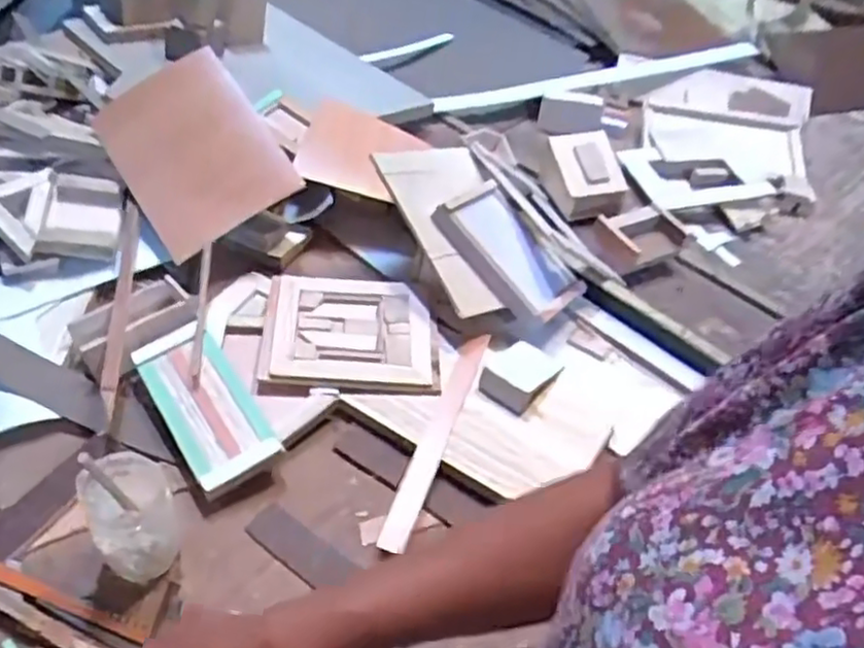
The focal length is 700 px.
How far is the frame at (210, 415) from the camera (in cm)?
65.8
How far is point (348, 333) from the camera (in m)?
0.718
